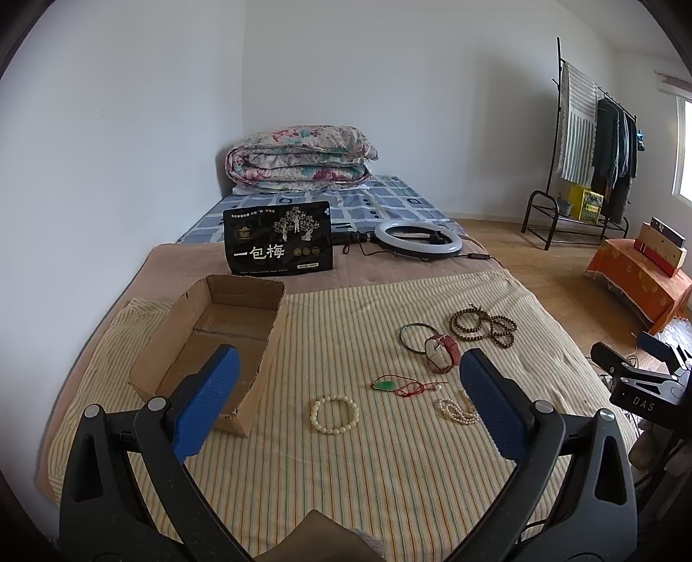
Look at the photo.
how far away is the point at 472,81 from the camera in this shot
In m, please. Somewhere near 1.395 metres.
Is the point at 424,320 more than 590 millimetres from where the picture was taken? no
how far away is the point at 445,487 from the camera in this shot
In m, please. About 0.207 metres from the camera.
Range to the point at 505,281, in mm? The point at 505,281 sits about 570 millimetres away.
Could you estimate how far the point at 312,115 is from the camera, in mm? Roughly 1483 millimetres.
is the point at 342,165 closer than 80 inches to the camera yes
